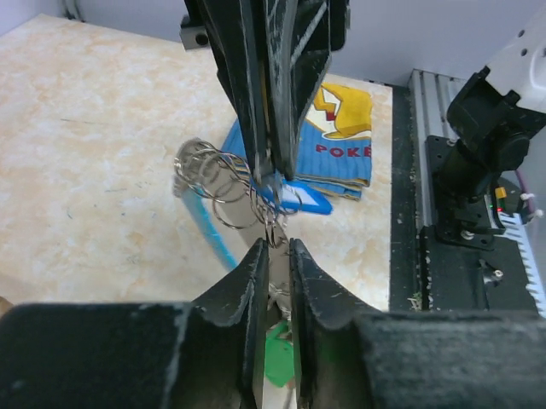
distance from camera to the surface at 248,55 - 11.2 centimeters.
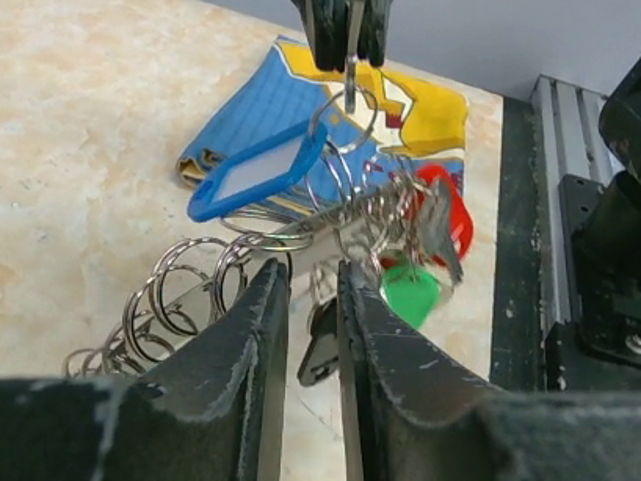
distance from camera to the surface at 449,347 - 36.5 centimeters.
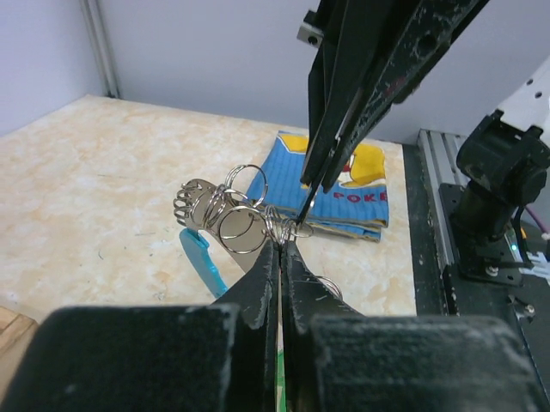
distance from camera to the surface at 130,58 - 76.5 centimeters.
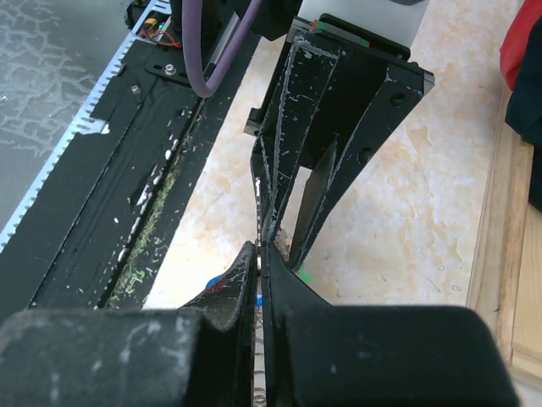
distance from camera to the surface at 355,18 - 15.7 centimeters.
